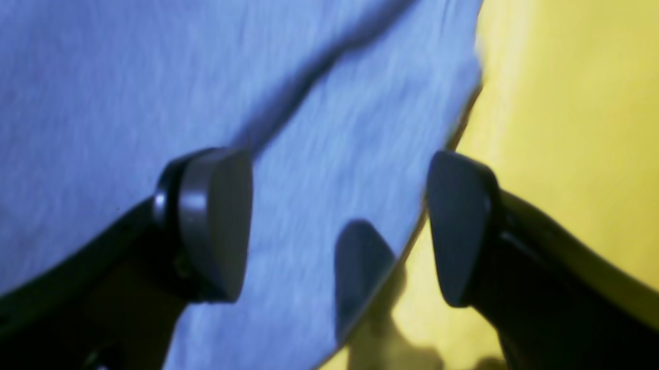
Query: Kindly provide the distance between the shirt at column 72, row 73 and the point at column 300, row 279. [inches]
Result: 9.0
Query: The point at column 107, row 282 and the point at column 587, row 145: which is further from the camera?
Result: point at column 587, row 145
Query: Give the depth of the shirt at column 72, row 73 relative to the camera. [inches]
Result: 10.8
